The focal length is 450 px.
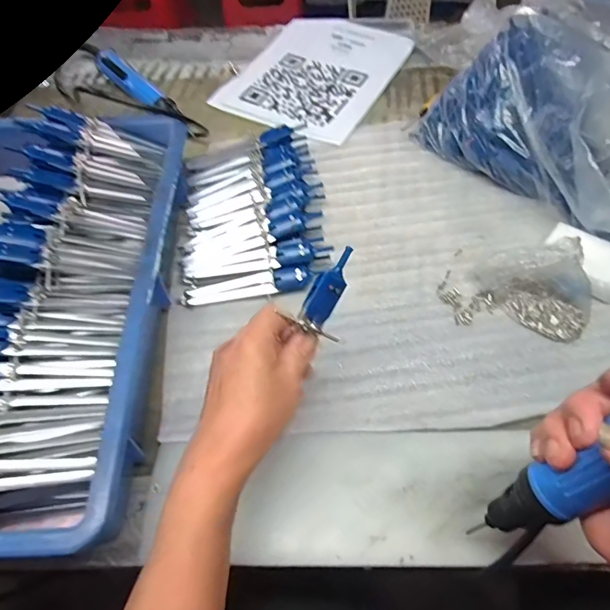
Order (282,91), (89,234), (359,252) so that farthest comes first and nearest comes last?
(282,91) → (359,252) → (89,234)

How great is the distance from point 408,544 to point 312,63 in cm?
67.7

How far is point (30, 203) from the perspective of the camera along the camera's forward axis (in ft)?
1.31

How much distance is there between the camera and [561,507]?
0.24 m

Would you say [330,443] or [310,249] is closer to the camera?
[330,443]

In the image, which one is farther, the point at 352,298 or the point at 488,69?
the point at 488,69

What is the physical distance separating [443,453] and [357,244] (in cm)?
23.4

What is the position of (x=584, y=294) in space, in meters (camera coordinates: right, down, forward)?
(0.255, -0.010, 0.411)

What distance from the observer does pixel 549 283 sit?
0.42 meters

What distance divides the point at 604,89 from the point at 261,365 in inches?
15.93

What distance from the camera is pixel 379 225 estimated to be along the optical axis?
505mm

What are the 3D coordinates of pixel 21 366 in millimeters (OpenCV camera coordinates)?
(-216, 47, 343)

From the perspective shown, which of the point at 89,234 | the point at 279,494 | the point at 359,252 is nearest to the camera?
the point at 279,494

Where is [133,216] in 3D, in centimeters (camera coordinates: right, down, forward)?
(-17.6, -9.0, 46.0)

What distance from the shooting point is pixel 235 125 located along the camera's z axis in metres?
0.62

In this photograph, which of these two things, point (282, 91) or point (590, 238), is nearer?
point (590, 238)

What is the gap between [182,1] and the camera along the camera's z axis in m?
2.08

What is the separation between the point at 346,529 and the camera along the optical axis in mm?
325

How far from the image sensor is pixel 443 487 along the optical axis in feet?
1.10

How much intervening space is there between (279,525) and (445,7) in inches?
98.63

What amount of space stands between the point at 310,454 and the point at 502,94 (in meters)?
0.43

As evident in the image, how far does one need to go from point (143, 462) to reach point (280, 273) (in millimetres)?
207

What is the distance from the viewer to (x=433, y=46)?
2.260ft
